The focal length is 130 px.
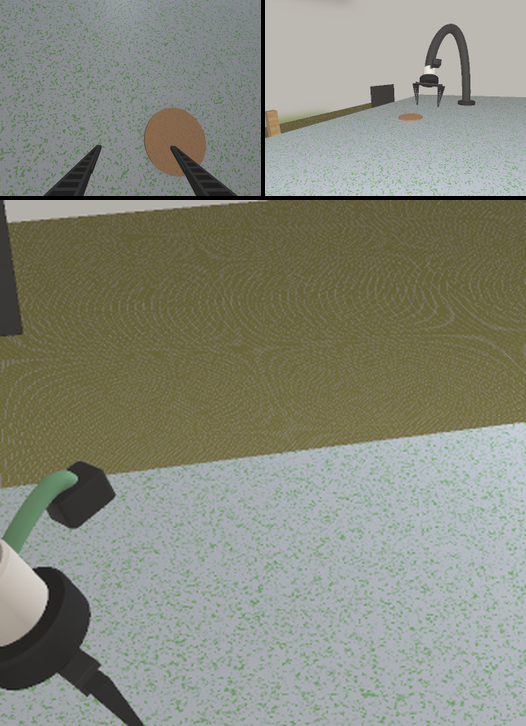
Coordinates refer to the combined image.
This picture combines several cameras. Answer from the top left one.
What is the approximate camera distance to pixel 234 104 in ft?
0.79

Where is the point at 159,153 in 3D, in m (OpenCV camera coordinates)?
(0.043, 0.082, 0.192)

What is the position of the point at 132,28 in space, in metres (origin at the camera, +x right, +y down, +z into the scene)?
(0.004, -0.136, 0.253)

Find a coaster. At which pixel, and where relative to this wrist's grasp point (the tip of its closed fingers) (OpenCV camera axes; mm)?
(176, 134), offset (67, 1, 55)

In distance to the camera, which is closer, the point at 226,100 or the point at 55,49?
the point at 55,49

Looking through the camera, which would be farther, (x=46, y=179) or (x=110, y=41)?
(x=110, y=41)

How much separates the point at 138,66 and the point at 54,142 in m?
0.17

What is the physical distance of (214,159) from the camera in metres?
0.21

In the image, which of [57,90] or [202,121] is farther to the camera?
[202,121]

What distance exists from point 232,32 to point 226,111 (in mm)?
193

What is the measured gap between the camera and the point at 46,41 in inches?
8.53

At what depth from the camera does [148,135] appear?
0.644 feet

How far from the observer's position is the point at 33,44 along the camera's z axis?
8.35 inches

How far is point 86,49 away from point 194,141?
0.775 ft

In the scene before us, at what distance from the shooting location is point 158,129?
20.2cm

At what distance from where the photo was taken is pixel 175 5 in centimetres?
29.0

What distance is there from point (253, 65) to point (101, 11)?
338 mm

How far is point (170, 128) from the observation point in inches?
8.07
